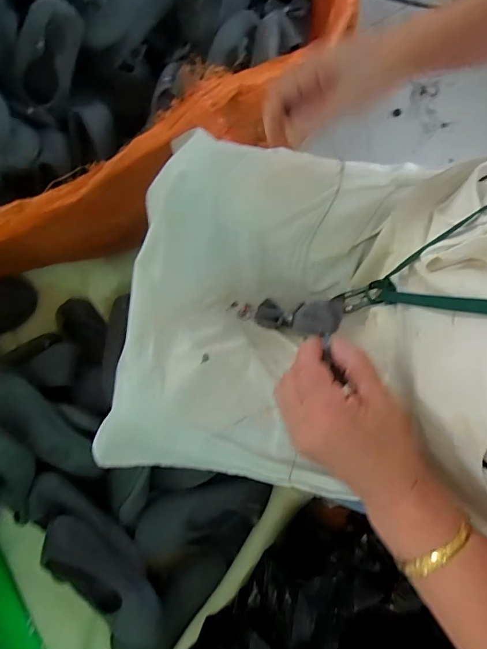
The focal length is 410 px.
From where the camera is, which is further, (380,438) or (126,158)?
(126,158)

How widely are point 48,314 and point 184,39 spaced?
1.936ft

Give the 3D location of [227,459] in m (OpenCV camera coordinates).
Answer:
(-0.016, 0.131, 0.426)

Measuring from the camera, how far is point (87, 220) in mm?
617

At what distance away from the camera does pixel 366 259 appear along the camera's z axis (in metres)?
0.44

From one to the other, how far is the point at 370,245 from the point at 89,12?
529 mm

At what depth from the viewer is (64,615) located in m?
0.80

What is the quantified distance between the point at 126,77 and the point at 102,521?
0.76 m

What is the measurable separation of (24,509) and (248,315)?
1.732 feet

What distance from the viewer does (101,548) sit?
695mm

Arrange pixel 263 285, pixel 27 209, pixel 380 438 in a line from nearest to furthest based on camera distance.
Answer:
pixel 380 438 → pixel 263 285 → pixel 27 209

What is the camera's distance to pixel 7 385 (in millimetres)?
673

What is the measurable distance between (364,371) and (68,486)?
594 millimetres

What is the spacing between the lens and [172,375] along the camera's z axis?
0.41m

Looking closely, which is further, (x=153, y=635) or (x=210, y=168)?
(x=153, y=635)

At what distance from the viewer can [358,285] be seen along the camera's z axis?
1.452 feet

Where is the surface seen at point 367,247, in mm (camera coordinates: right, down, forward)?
(131, -84, 433)

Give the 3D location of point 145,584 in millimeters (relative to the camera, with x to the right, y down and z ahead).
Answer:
(-156, 406, 701)

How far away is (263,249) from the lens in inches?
17.88

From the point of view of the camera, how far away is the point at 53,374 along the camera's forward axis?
2.331 ft

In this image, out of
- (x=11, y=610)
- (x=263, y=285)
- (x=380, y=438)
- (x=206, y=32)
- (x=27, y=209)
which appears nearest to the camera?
(x=380, y=438)

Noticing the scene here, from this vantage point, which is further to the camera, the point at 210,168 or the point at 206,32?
the point at 206,32

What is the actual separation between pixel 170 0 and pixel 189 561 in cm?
93.8
